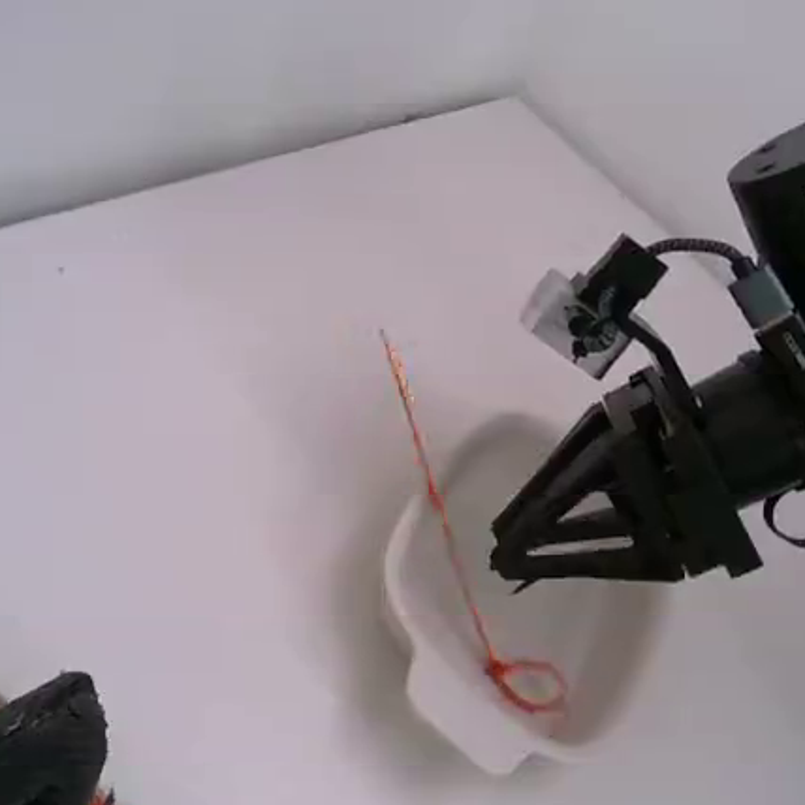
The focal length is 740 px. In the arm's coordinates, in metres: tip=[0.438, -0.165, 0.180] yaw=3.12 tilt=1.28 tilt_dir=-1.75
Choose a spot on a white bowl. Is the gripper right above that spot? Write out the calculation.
White bowl: at (409, 606)
Going straight down, the gripper lands: below the picture
Error right in the picture ≈ 0.066 m
Error up in the picture ≈ 0.130 m
Picture right, in the arm's axes = (cos(yaw), sin(yaw)) = (cos(3.12), sin(3.12)) = (-1.000, 0.022)
Picture up, in the arm's axes = (-sin(yaw), cos(yaw)) = (-0.022, -1.000)
Move = error right × picture right + error up × picture up = 0.066 × (-1.000, 0.022) + 0.130 × (-0.022, -1.000) = (-0.069, -0.129) m
Goal = tip + move = (0.438, -0.165) + (-0.069, -0.129) = (0.369, -0.294) m
Length of the move = √((-0.069)² + (-0.129)²) = 0.146 m
Lined up (within 0.02 m)? 0.146 ≥ 0.02, so no
